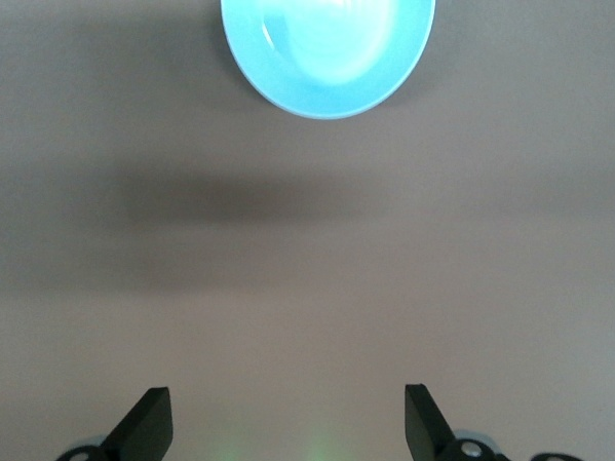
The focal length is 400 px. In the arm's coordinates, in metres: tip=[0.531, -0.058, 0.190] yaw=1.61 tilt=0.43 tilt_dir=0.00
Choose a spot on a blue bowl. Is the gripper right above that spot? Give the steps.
Blue bowl: pixel (324, 59)
Where the gripper would land: (302, 201)
Gap right in the image ~ 0.018 m
Gap up in the image ~ 0.106 m
Image right, in the arm's axes = (cos(yaw), sin(yaw)) = (cos(1.61), sin(1.61)) = (-0.039, 0.999)
Image up, in the arm's axes = (-sin(yaw), cos(yaw)) = (-0.999, -0.039)
Move = gap right * image right + gap up * image up = 0.018 * (-0.039, 0.999) + 0.106 * (-0.999, -0.039) = (-0.107, 0.014) m
Target = tip + move = (0.531, -0.058) + (-0.107, 0.014) = (0.424, -0.044) m
Distance to move = sqrt((-0.107)**2 + 0.014**2) = 0.108 m
Lined up (within 0.02 m)? 0.108 >= 0.02, so no
